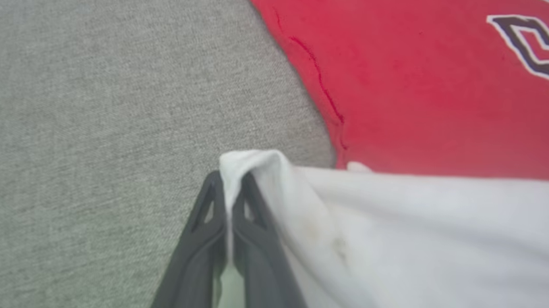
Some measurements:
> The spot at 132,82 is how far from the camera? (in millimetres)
Around 141 millimetres
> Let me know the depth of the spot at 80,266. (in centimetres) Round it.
Around 10 centimetres
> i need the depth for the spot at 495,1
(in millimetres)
Around 170 millimetres
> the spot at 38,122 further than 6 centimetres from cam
Yes
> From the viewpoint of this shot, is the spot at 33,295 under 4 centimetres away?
No
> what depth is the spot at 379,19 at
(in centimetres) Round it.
Around 16 centimetres
